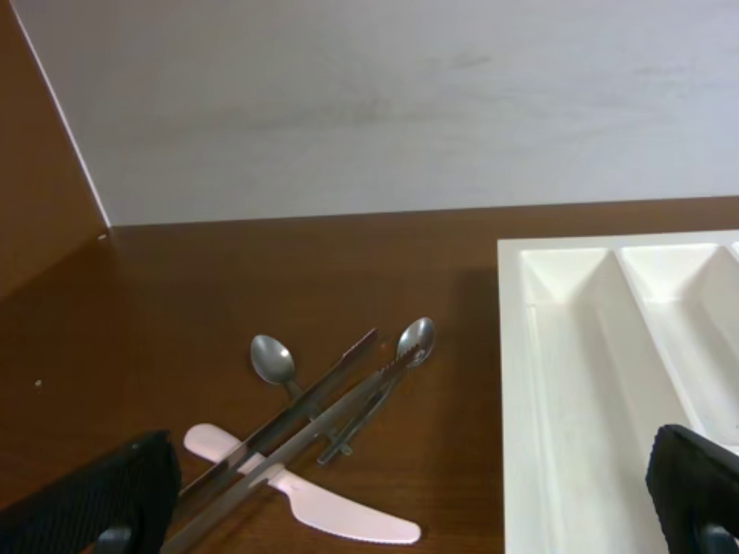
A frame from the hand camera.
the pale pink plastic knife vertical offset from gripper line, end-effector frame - Down by 16.3 cm.
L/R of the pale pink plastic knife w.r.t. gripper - Left.
